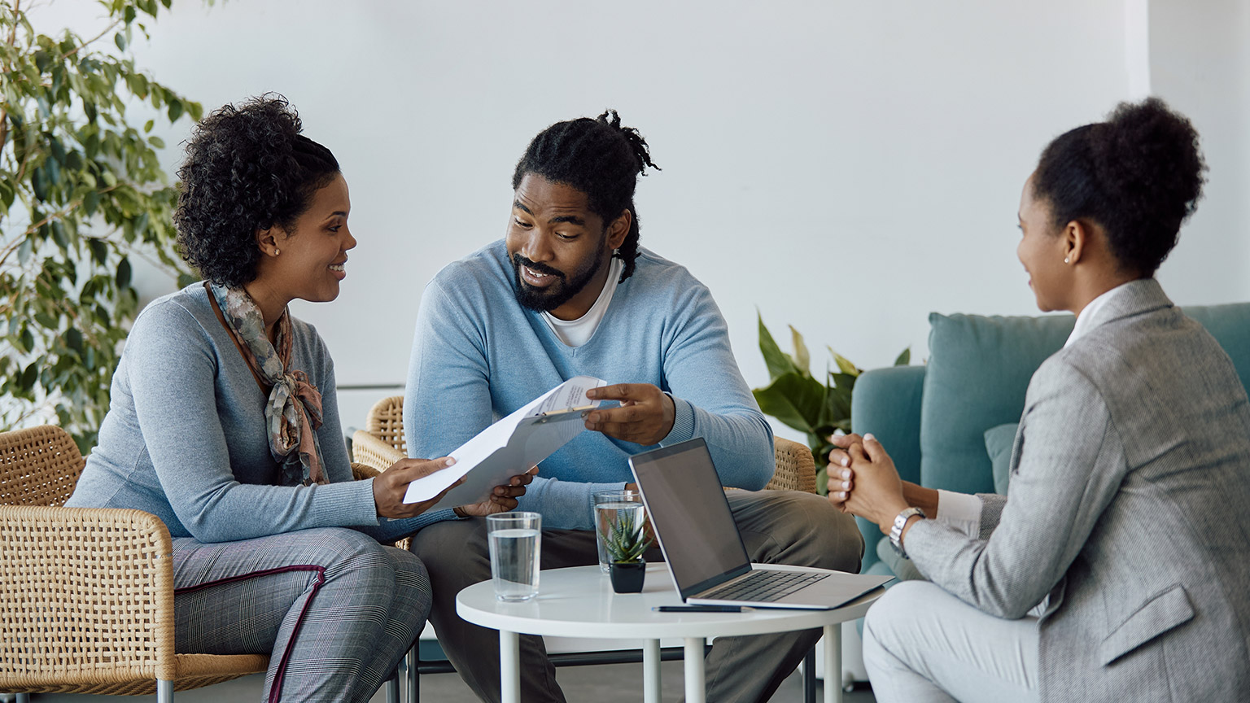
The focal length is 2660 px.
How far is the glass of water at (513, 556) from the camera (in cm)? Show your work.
Endpoints: (513, 511), (513, 601)
Actual size ≈ 12.8 cm
Size in the image = 601 − 511 = 90 px
Distance from the camera = focal length × actual size / size in the image = 2660 × 12.8 / 90 = 378.3 cm
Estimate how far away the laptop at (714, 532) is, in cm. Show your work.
Endpoints: (631, 457), (836, 608)
Actual size ≈ 36.5 cm
Size in the image = √((836 − 631)² + (608 − 457)²) = 255 px
Distance from the camera = focal length × actual size / size in the image = 2660 × 36.5 / 255 = 380.7 cm
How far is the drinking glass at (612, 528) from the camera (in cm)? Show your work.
Endpoints: (607, 492), (607, 571)
Actual size ≈ 11.6 cm
Size in the image = 571 − 492 = 79 px
Distance from the camera = focal length × actual size / size in the image = 2660 × 11.6 / 79 = 390.6 cm
